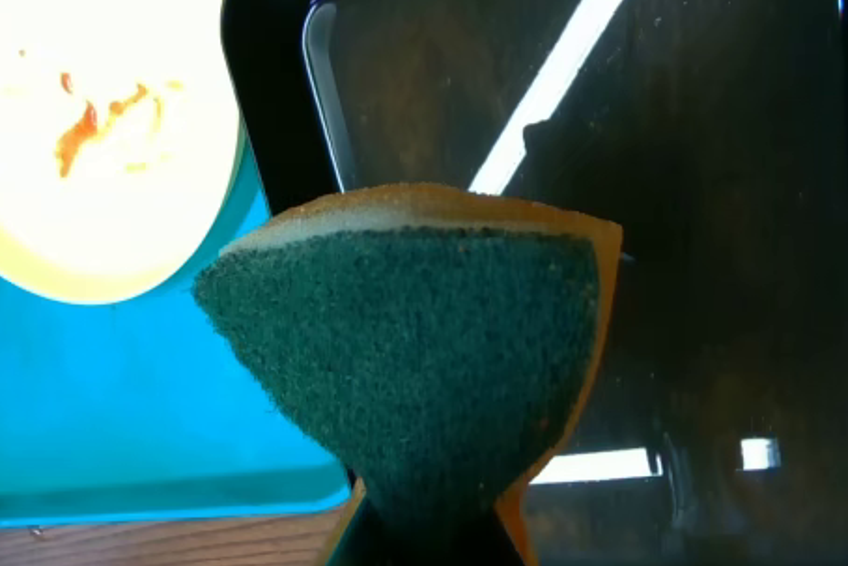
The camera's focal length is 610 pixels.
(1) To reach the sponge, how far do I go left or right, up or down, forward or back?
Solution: left: 0.2 cm, up: 3.9 cm, back: 0.8 cm
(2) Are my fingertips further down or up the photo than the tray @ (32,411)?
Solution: down
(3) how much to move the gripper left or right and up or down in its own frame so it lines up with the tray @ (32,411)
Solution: left: 21.6 cm, down: 12.8 cm
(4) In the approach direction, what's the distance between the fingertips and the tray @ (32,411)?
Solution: 19.8 cm
